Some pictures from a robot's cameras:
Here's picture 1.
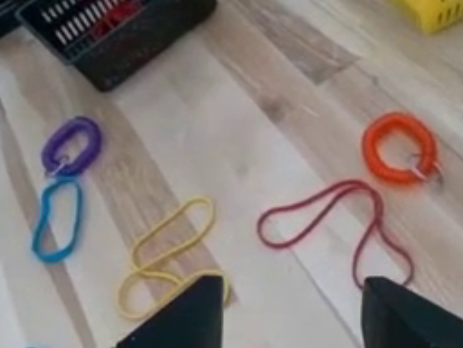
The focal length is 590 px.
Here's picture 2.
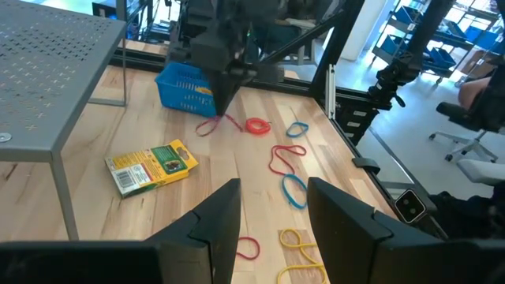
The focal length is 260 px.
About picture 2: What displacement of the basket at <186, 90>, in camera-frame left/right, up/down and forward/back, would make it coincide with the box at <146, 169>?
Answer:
1.0 inches to the left, then 5.5 inches down, then 5.0 inches back
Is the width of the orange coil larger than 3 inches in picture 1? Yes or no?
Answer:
no
